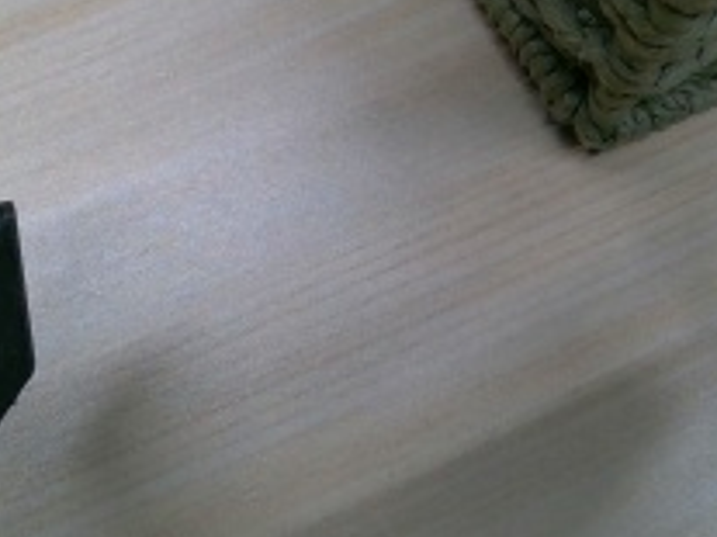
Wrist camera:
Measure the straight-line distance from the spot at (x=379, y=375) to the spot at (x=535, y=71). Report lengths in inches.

2.2

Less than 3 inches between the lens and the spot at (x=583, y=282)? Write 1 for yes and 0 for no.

0

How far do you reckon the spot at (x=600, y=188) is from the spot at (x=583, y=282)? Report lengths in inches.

0.7

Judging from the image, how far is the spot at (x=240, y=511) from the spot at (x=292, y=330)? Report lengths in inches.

1.1

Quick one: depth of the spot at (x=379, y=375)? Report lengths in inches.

4.5

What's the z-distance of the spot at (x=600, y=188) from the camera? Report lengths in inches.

4.9

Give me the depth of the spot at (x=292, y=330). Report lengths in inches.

4.5

